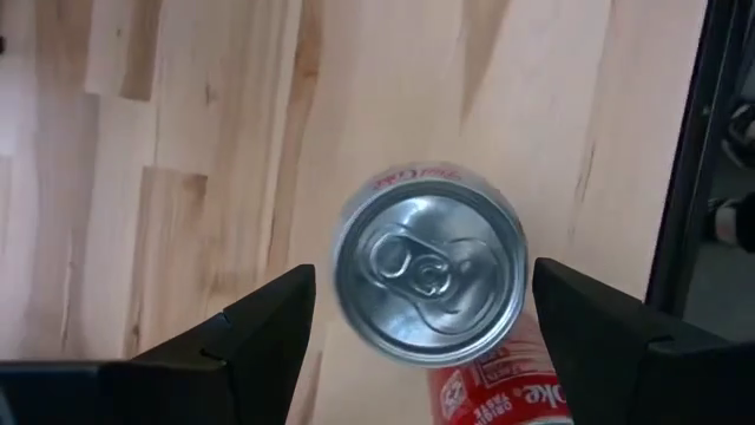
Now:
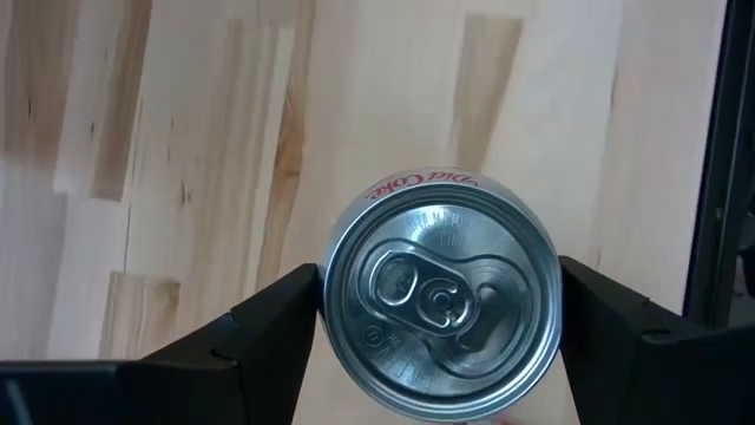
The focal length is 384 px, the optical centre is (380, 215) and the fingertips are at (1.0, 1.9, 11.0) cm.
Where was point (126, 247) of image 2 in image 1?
[156, 143]
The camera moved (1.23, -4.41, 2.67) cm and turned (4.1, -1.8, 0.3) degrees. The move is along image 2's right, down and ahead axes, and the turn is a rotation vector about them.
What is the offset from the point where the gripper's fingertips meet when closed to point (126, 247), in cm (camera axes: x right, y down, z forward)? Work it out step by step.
In image 1: (156, 143)
Lens distortion: small
With the camera's turn undone = (156, 143) rotated by (-4.1, 1.8, -0.3) degrees = (174, 173)
Shift in y = 173 − 247 = -74 px
Pixels from centre = 173 − 215 = -42 px
Depth = (focal length × move down − pixels from centre × move ahead) / shift = (384 × (-4.41) − (-42) × 2.67) / (-74) = (-1693.44 − (-112.14)) / (-74) = -1581.3 / (-74) = 21.4 cm
Right of the camera = (x − centre x) × depth / focal length = (126 − 380) × 21.4 / 384 = -14.2 cm
Down from the camera = (y − centre y) × depth / focal length = (247 − 215) × 21.4 / 384 = 1.8 cm
Offset = (right, down, depth) − fingertips = (-14.2, 1.8, 21.4) − (1.0, 1.9, 11.0) = (-15.2, -0.1, 10.4) cm
If I closed now, would that point be between the fingertips? no
